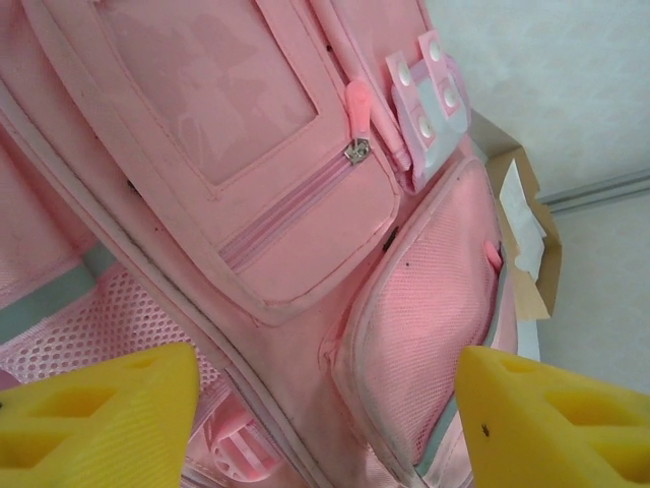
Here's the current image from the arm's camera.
Input: Along the optical axis, what's the offset from the surface at (98, 155) to the surface at (526, 329)? Tell me briefly.
Output: It's 53.5 centimetres deeper.
Input: Along the optical axis, what's the offset from the surface at (27, 70) to the surface at (527, 153)? Tell me briefly.
Output: It's 57.8 centimetres deeper.
Input: Along the optical axis, what's the offset from the surface at (335, 353) to the surface at (503, 223)? Tell me briefly.
Output: It's 35.4 centimetres deeper.
Input: Please give distance of the surface at (335, 353) from the surface at (453, 415). Tell me briefly.
Output: About 8.6 centimetres apart.
Input: What is the Euclidean distance between the surface at (98, 155) and the surface at (27, 70)? Tell me briefly.
Output: About 3.0 centimetres apart.
Input: I'd like the distance from the camera to the surface at (453, 415). Tell me briefly.
Output: 21.9 centimetres.
Input: I want to know how far the surface at (503, 223) is from the surface at (527, 153). Tell me briefly.
Output: Somewhere around 23.6 centimetres.
